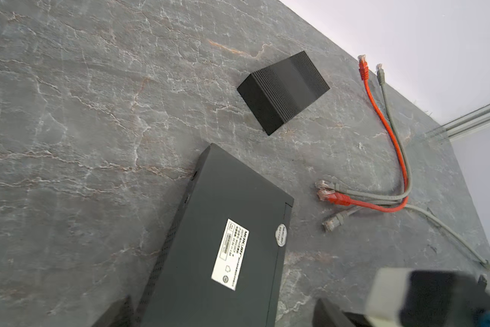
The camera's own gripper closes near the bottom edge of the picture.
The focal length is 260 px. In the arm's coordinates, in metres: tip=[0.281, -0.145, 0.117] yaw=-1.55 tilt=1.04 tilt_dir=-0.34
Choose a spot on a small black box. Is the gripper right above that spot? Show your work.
Small black box: at (281, 88)
Going straight down, the gripper lands at: (148, 315)
Error right in the picture ≈ 0.135 m
Error up in the picture ≈ 0.224 m
Picture right, in the arm's axes = (cos(yaw), sin(yaw)) = (cos(-1.55), sin(-1.55)) = (0.021, -1.000)
Picture up, in the arm's axes = (-sin(yaw), cos(yaw)) = (1.000, 0.021)
Move = error right · picture right + error up · picture up = 0.135 · (0.021, -1.000) + 0.224 · (1.000, 0.021) = (0.227, -0.130) m
Target = tip + move = (0.281, -0.145) + (0.227, -0.130) = (0.508, -0.275) m
Length of the move = √(0.227² + (-0.130)²) = 0.262 m
Lined up (within 0.02 m)? 0.262 ≥ 0.02, so no
